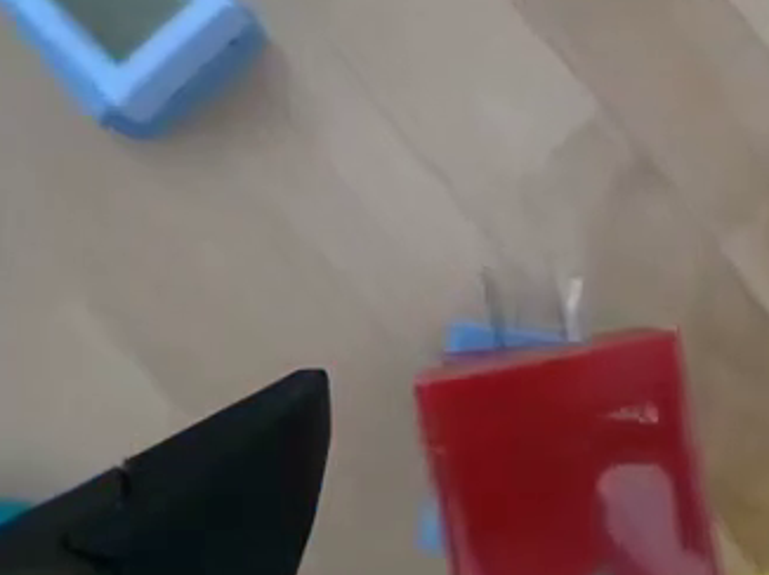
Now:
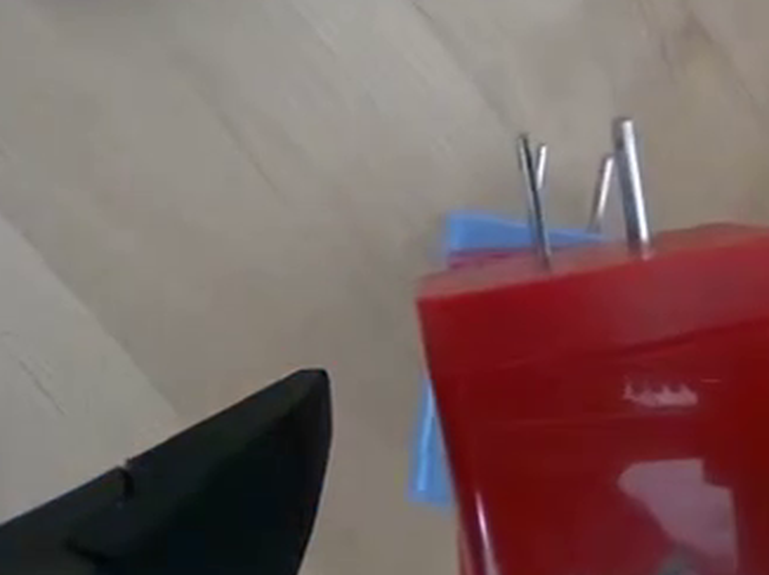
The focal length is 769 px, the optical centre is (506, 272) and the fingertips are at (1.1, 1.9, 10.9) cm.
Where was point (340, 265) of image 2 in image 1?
[362, 365]
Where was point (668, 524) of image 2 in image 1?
[599, 548]
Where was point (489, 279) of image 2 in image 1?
[464, 369]
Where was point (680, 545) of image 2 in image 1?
[608, 563]
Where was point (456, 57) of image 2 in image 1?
[456, 200]
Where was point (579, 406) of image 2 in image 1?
[533, 462]
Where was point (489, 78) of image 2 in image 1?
[483, 216]
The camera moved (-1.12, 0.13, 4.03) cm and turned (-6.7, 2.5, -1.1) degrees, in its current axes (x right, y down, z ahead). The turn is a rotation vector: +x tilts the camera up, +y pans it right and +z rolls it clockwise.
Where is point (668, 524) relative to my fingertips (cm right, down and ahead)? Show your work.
In image 1: (599, 548)
Lens distortion: small
Corrected for the turn = (599, 548) rotated by (6.7, -2.5, 1.1) degrees = (558, 451)
Shift in x = 558 - 668 = -110 px
Pixels from centre = 558 - 506 = 52 px
Depth = (focal length × move right - pixels from centre × move ahead) / shift = (769 × (-1.12) - 52 × 4.03) / (-110) = (-861.28 - 209.56) / (-110) = -1070.84 / (-110) = 9.7 cm
Right of the camera = (x - centre x) × depth / focal length = (668 - 506) × 9.7 / 769 = 2.0 cm
Down from the camera = (y - centre y) × depth / focal length = (524 - 272) × 9.7 / 769 = 3.2 cm
Offset = (right, down, depth) - fingertips = (2.0, 3.2, 9.7) - (1.1, 1.9, 10.9) = (0.9, 1.3, -1.2) cm
Between the fingers? yes
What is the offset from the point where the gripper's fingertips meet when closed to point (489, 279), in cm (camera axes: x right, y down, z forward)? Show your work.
In image 1: (464, 369)
Lens distortion: small
Corrected for the turn = (464, 369) rotated by (6.7, -2.5, 1.1) degrees = (430, 278)
Shift in x = 430 - 489 = -59 px
Pixels from centre = 430 - 506 = -76 px
Depth = (focal length × move right - pixels from centre × move ahead) / shift = (769 × (-1.12) - (-76) × 4.03) / (-59) = (-861.28 - (-306.28)) / (-59) = -555 / (-59) = 9.4 cm
Right of the camera = (x - centre x) × depth / focal length = (489 - 506) × 9.4 / 769 = -0.2 cm
Down from the camera = (y - centre y) × depth / focal length = (279 - 272) × 9.4 / 769 = 0.1 cm
Offset = (right, down, depth) - fingertips = (-0.2, 0.1, 9.4) - (1.1, 1.9, 10.9) = (-1.3, -1.8, -1.5) cm
Between the fingers? no
